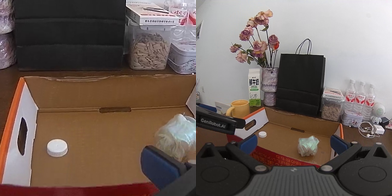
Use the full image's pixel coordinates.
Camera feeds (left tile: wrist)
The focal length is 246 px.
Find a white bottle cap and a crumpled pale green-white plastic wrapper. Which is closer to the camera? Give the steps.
White bottle cap: pixel (57, 147), depth ≈ 34.7 cm
Crumpled pale green-white plastic wrapper: pixel (180, 134), depth ≈ 29.4 cm
Depths: 29.4 < 34.7
Answer: crumpled pale green-white plastic wrapper
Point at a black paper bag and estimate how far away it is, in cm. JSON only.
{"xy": [70, 0], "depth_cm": 52.4}
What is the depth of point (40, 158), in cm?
33.9
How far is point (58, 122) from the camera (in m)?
0.412
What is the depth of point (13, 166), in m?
0.262
